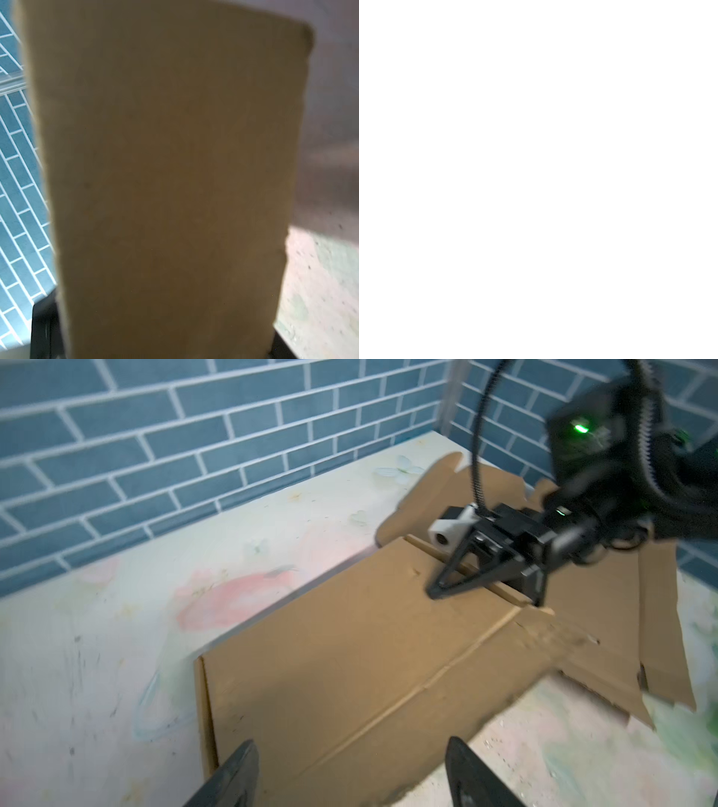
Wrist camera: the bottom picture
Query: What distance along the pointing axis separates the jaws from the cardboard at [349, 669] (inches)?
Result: 4.4 in
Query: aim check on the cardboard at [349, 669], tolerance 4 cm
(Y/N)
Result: N
